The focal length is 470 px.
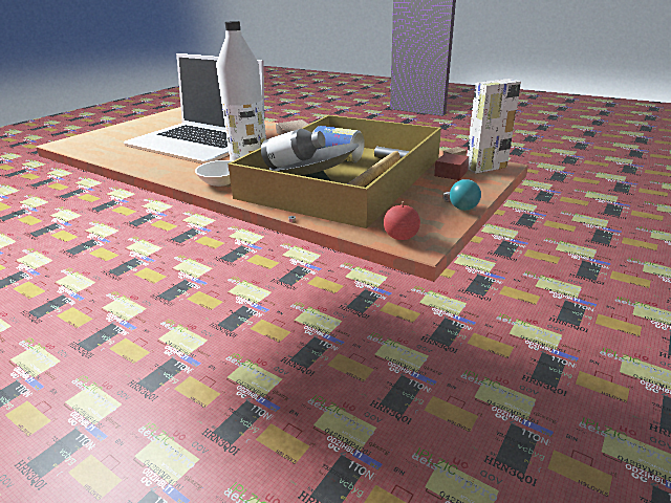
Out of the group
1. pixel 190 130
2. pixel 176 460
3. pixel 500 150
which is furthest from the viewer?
pixel 190 130

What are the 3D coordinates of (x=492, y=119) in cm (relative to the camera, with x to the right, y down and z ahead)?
(32.9, -27.6, 99.3)

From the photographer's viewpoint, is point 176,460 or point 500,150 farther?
point 176,460

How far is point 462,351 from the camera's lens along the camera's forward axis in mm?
1589

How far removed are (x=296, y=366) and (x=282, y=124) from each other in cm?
76.7

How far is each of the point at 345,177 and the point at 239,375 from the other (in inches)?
31.96

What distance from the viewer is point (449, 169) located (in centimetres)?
101.2

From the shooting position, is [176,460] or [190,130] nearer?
[176,460]

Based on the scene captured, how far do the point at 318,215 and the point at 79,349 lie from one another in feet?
4.044

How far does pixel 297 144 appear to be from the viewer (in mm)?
895

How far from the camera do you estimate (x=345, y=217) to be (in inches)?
33.25

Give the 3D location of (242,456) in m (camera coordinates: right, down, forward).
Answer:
(-0.248, 0.548, 1.265)

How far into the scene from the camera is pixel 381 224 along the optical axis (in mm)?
845

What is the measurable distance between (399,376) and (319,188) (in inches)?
33.95

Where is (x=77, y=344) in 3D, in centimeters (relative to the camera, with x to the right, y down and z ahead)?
(-91.5, 32.9, 167.7)

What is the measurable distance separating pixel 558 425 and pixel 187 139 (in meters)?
1.292

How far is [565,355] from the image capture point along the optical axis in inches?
61.36

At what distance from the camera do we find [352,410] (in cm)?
138.8

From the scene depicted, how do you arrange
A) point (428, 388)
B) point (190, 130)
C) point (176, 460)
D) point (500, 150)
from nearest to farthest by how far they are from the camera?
point (500, 150) < point (176, 460) < point (190, 130) < point (428, 388)

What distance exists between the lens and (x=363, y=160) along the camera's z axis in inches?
44.37

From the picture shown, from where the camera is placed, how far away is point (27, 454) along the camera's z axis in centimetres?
129.0

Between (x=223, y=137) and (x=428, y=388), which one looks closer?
(x=223, y=137)

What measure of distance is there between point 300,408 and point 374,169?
772 mm
